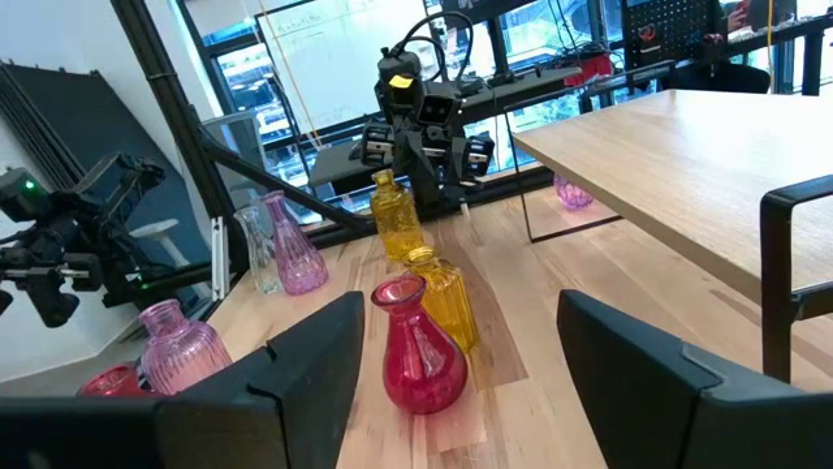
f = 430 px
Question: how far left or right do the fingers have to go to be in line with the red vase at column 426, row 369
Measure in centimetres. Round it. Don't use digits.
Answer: one centimetre to the left

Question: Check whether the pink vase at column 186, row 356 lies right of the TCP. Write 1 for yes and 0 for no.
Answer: 0

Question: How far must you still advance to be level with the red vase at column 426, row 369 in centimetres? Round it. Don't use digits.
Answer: sixteen centimetres

